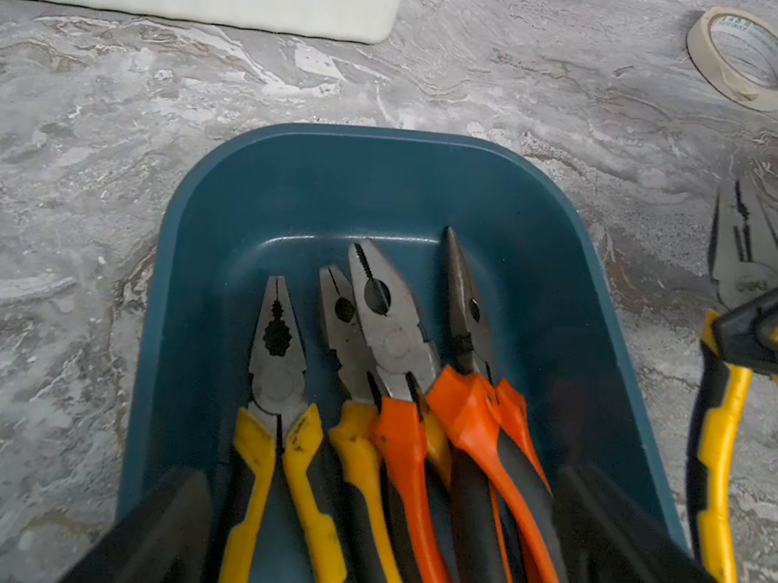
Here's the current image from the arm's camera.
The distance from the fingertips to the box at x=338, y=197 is 14.4 cm.
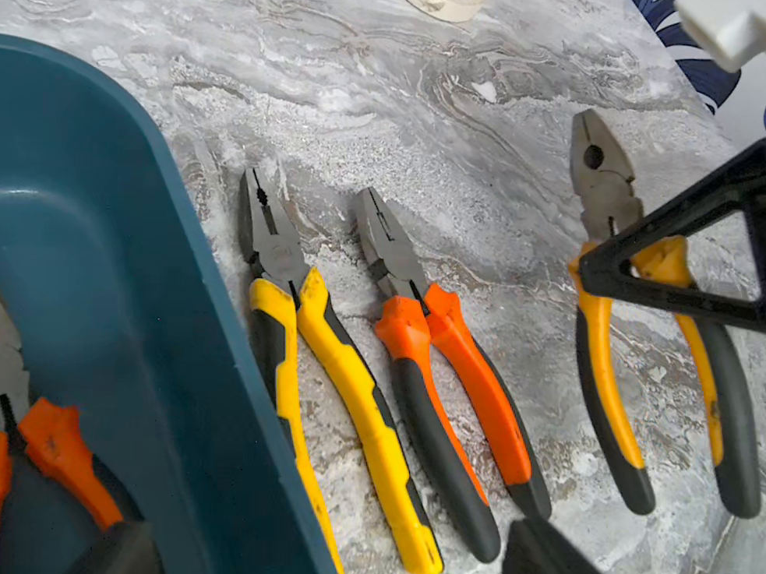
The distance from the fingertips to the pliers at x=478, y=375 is 16.1 cm.
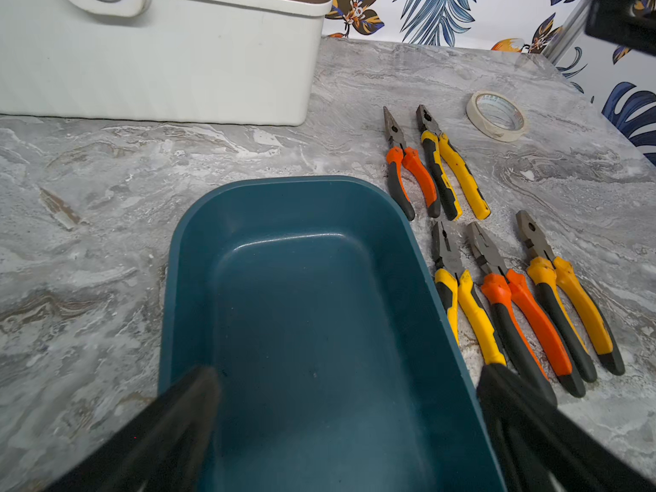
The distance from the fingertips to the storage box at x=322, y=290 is 15.0 cm.
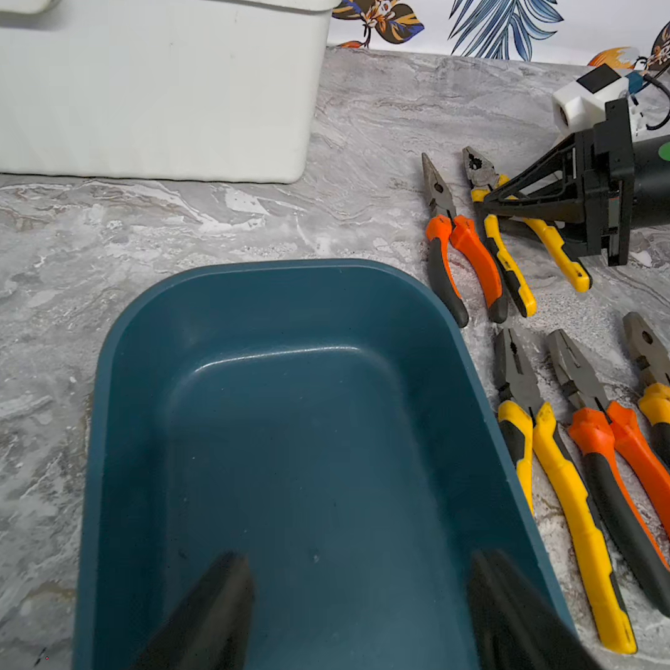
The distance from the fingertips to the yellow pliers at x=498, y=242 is 28.8 cm.
